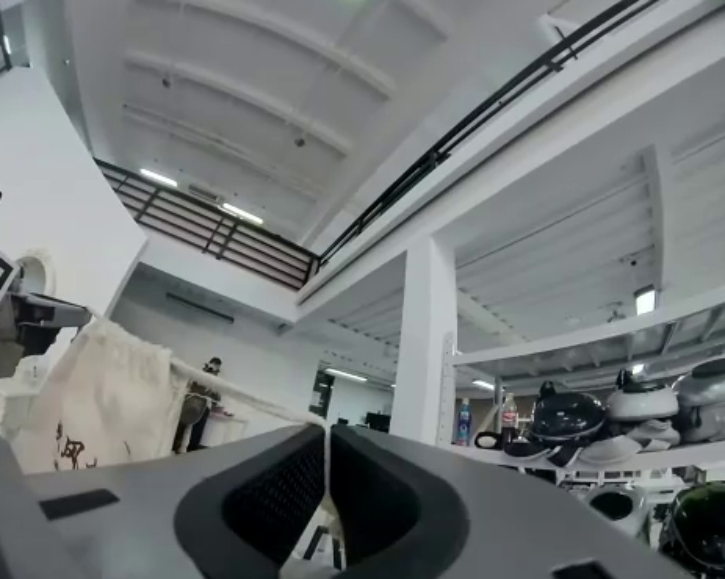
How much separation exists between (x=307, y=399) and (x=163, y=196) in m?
4.348

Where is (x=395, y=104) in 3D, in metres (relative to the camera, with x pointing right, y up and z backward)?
(0.628, 3.162, -3.560)

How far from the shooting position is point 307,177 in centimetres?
529.2

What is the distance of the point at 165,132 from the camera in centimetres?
402.3

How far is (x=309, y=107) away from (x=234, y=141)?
1917 mm

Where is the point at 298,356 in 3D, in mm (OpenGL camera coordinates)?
(-1240, -1296, -4381)

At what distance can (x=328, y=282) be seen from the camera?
2.739 meters

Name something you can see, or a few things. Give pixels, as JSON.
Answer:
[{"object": "bag", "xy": [108, 395]}]

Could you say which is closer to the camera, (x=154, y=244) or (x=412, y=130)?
(x=154, y=244)

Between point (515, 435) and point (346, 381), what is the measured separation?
5.941 metres

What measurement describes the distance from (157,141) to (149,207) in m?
3.581

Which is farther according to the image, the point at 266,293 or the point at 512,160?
the point at 266,293

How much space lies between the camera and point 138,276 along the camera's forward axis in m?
3.026

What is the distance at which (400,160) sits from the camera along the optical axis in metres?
4.772

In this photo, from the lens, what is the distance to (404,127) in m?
3.095

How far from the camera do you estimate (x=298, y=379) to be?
165.80 inches

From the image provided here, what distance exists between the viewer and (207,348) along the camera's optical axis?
3404 mm

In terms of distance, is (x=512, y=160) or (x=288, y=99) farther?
(x=288, y=99)
